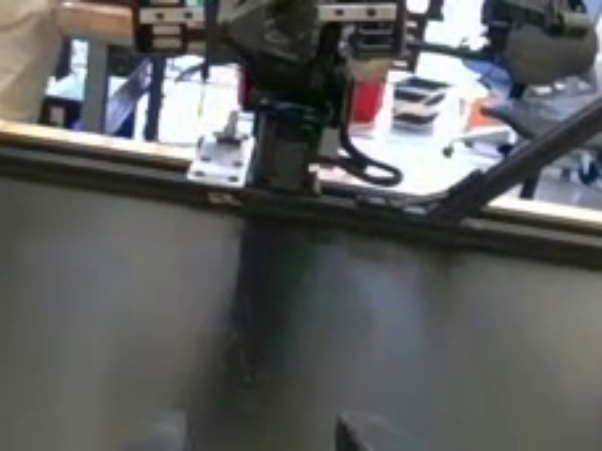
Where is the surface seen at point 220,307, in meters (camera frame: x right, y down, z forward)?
(-0.053, 0.053, 0.546)

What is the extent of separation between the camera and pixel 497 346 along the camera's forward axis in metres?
0.569

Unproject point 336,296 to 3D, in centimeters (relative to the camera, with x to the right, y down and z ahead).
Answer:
(2.2, 5.0, 59.8)

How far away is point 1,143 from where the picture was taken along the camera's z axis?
2.464 feet

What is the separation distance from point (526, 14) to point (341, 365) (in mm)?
2210

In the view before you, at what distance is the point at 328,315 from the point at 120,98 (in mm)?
1536

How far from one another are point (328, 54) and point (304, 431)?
11.20 inches

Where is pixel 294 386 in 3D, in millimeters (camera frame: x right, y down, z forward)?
(-5, 88, 463)

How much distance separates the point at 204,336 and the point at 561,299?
0.308 meters

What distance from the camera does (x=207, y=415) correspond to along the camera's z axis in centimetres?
41.4

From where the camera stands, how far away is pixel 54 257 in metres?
0.572

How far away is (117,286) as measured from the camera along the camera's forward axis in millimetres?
543

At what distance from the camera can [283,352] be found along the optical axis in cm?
50.0

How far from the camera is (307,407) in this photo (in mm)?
443

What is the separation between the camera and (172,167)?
2.524 ft

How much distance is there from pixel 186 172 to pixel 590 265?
1.156 feet

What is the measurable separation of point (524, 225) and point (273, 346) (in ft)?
1.152

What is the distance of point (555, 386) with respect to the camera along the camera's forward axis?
0.528 meters
